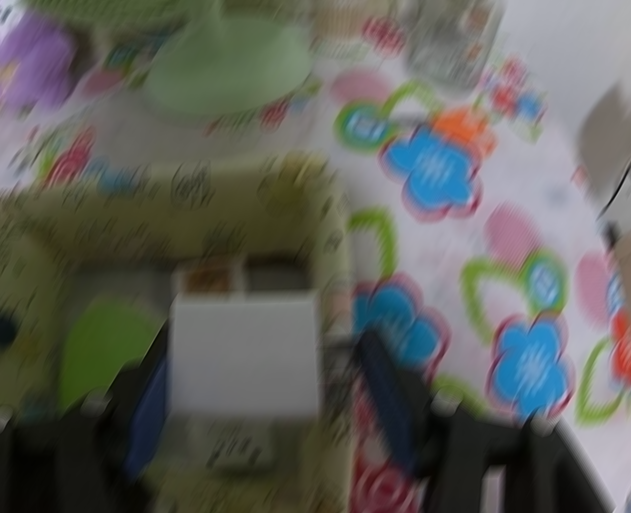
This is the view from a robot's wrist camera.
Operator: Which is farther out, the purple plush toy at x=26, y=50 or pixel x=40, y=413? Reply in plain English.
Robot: Seen from the camera, of the purple plush toy at x=26, y=50 and pixel x=40, y=413 the further one is the purple plush toy at x=26, y=50.
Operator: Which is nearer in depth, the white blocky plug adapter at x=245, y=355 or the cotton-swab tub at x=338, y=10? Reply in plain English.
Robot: Of the two, the white blocky plug adapter at x=245, y=355 and the cotton-swab tub at x=338, y=10, the one nearest the camera is the white blocky plug adapter.
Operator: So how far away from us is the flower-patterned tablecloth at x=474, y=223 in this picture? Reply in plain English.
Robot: The range from the camera to the flower-patterned tablecloth at x=474, y=223 is 24.8cm.
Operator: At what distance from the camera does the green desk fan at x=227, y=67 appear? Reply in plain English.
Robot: The range from the camera to the green desk fan at x=227, y=67 is 28.4cm.
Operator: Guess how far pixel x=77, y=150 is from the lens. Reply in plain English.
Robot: In camera coordinates, pixel x=77, y=150 has a depth of 27.6cm.
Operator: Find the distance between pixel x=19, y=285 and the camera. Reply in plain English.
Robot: Relative to the camera, pixel x=19, y=285 sits at a depth of 15.4cm.
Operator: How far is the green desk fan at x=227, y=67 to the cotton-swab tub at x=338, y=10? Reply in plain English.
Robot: From the green desk fan at x=227, y=67 to the cotton-swab tub at x=338, y=10 it is 12.3cm.
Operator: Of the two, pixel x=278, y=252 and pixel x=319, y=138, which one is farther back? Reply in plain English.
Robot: Of pixel x=278, y=252 and pixel x=319, y=138, the camera is farther from pixel x=319, y=138.
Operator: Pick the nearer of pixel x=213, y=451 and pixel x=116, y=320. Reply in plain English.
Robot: Pixel x=213, y=451 and pixel x=116, y=320 differ in depth, and the closer of them is pixel x=213, y=451.
